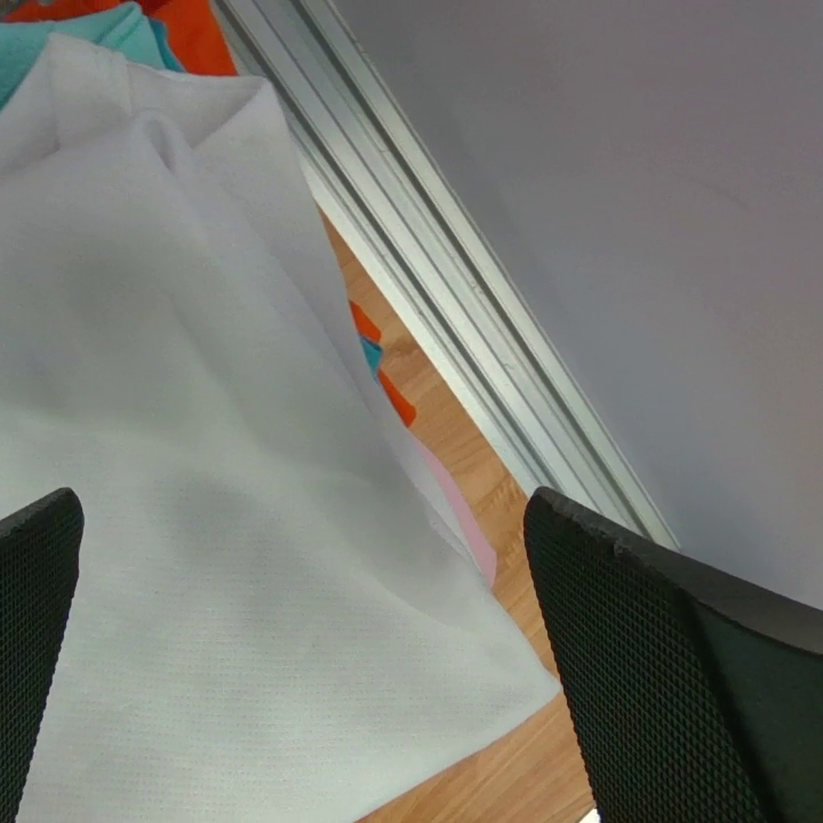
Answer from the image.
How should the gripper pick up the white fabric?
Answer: pinch a raised fold and lift gently
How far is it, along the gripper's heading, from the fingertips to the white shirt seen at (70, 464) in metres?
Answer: About 0.023 m.
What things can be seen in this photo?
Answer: fabric items, metal track, wooden surface, grey panel, gripper fingers
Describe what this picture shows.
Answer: A large piece of white fabric lies over orange, teal and pink material on a wood-look surface beside a silver metal track and a grey panel, with two dark gripper fingers at the edges.
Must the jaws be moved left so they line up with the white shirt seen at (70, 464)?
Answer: Yes
